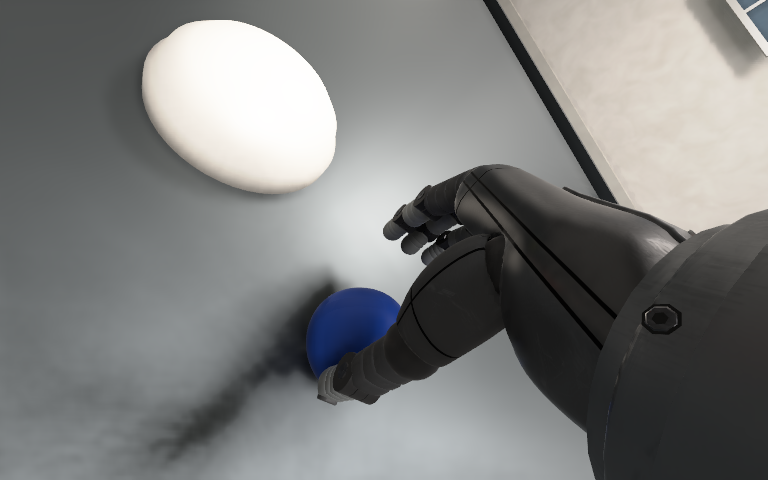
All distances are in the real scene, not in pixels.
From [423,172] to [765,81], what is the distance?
19.813 feet

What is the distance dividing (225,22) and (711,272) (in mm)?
217

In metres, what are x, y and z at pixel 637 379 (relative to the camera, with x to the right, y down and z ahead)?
(0.031, 0.017, 0.037)

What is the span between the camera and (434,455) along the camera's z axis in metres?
0.180

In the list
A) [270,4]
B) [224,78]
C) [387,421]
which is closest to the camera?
[224,78]

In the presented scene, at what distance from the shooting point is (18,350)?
0.101 m

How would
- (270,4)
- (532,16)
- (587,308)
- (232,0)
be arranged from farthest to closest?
(532,16), (270,4), (232,0), (587,308)

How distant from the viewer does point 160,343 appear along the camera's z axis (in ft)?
0.406

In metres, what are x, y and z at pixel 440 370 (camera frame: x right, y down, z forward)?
(0.038, 0.089, 0.209)

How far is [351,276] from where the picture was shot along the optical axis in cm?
19.5

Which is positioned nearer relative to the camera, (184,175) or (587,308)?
(587,308)

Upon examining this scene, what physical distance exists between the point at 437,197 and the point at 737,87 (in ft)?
20.115

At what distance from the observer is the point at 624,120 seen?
184.84 inches

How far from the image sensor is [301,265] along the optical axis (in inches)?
6.94

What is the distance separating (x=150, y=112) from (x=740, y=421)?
0.688 ft

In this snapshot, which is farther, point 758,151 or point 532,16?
point 532,16

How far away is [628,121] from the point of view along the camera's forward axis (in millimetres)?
4666

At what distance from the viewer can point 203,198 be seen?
157 mm

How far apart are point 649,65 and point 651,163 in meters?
1.380

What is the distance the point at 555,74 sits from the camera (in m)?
5.069

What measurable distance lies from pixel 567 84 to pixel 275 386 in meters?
6.407

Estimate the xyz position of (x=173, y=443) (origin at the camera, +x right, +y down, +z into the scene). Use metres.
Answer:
(-0.079, 0.076, 0.115)

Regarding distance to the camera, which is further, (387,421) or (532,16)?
(532,16)
